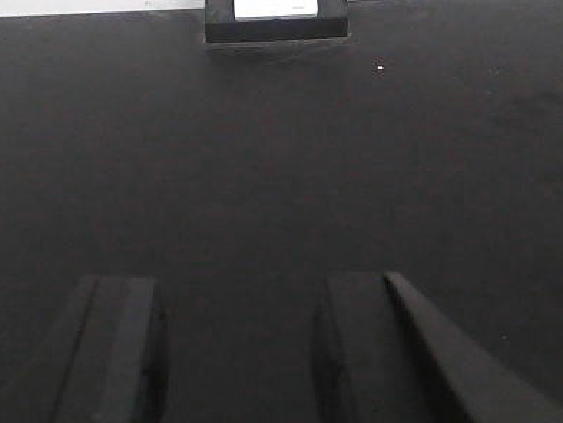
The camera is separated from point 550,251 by four hundred eighty-six millimetres.
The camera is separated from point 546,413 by eighty-three millimetres.
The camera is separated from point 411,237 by four hundred ninety-eight millimetres.
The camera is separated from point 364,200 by five hundred twenty-eight millimetres.
